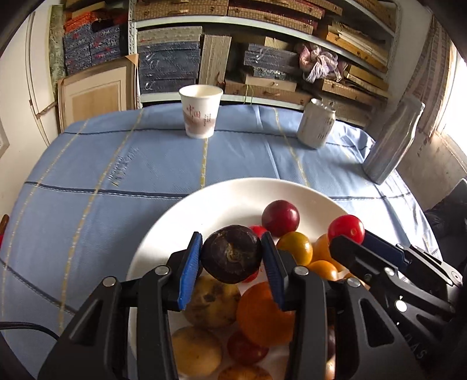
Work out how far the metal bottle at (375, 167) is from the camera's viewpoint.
283mm or so.

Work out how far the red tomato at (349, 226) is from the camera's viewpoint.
106mm or so.

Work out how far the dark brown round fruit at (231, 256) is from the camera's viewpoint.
104mm or so.

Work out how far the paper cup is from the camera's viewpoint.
248mm or so.

